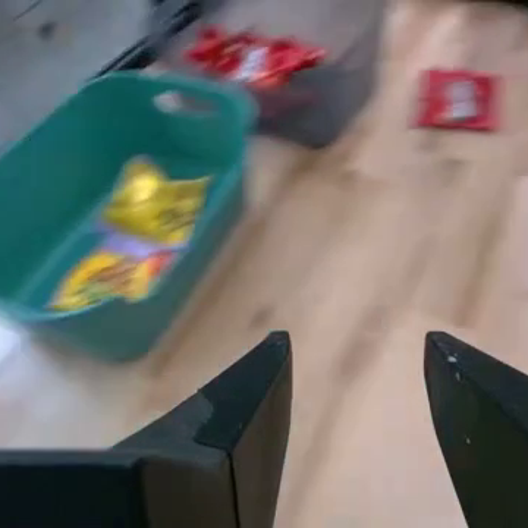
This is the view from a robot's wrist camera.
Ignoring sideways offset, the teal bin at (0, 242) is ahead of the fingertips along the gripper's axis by 21 centimeters.
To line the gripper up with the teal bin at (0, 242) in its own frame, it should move 23 centimeters left and 4 centimeters down.
